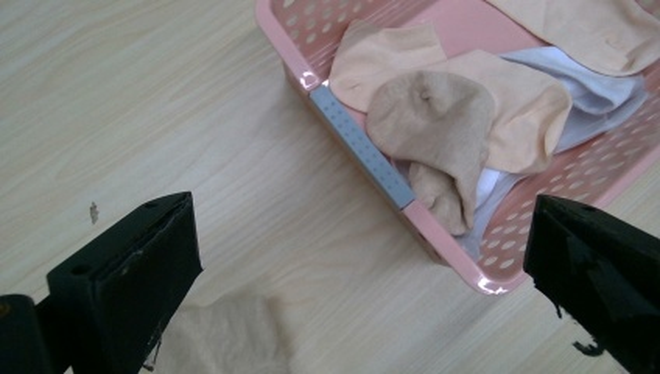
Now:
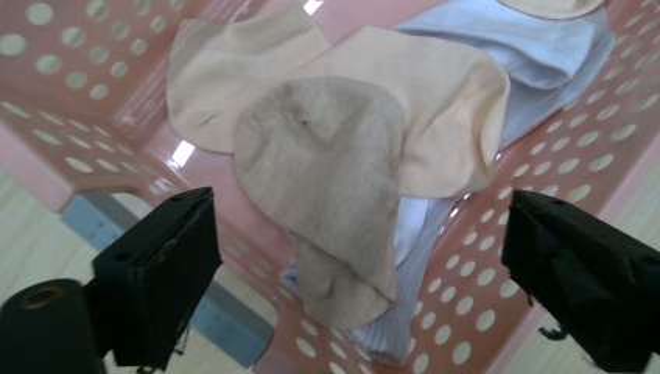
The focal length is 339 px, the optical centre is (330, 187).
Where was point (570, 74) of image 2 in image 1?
[616, 104]
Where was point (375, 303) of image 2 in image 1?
[459, 223]
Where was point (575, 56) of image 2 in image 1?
[620, 94]
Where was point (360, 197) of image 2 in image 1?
[468, 143]
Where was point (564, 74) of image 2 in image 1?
[611, 103]
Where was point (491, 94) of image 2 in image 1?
[556, 109]
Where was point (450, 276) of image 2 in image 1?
[510, 224]
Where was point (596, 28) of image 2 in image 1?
[636, 83]
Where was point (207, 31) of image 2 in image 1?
[369, 29]
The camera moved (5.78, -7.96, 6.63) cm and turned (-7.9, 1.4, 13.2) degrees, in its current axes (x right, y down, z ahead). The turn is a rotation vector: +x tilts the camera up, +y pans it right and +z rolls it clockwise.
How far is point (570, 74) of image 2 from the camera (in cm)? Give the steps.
Match in image 1: (616, 104)
Lens distortion: small
Without the rotation = (616, 104) rotated by (7.9, -1.4, -13.2) degrees = (585, -11)
Shift in y = -11 - 74 = -85 px
Pixels from centre = -11 - 187 = -198 px
Depth = (focal length * move down - pixels from centre * move ahead) / shift = (339 * (-7.96) - (-198) * 6.63) / (-85) = (-2698.44 - (-1312.74)) / (-85) = -1385.7 / (-85) = 16.3 cm
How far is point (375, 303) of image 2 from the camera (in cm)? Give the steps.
Match in image 1: (459, 223)
Lens distortion: small
Without the rotation = (459, 223) rotated by (7.9, -1.4, -13.2) degrees = (449, 147)
Shift in y = 147 - 303 = -156 px
Pixels from centre = 147 - 187 = -40 px
Depth = (focal length * move down - pixels from centre * move ahead) / shift = (339 * (-7.96) - (-40) * 6.63) / (-156) = (-2698.44 - (-265.2)) / (-156) = -2433.24 / (-156) = 15.6 cm
